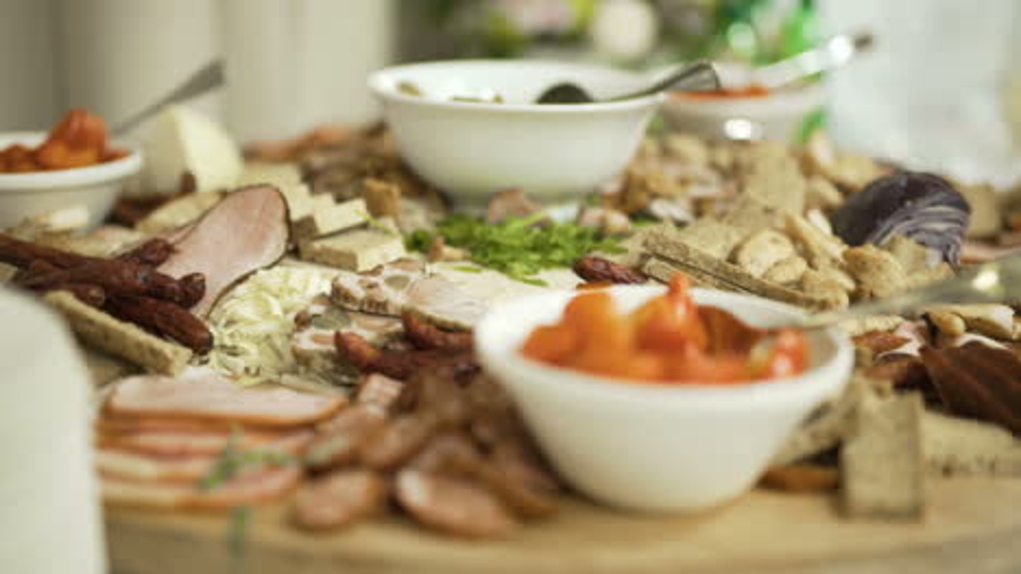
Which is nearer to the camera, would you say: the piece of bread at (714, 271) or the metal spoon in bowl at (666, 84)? the piece of bread
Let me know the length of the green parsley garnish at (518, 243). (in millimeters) 106 mm
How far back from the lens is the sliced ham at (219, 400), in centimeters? 63.2 cm
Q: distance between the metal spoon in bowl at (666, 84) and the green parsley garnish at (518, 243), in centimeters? 13.5 cm
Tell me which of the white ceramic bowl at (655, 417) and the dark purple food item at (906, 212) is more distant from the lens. the dark purple food item
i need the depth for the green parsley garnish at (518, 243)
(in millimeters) 801 mm
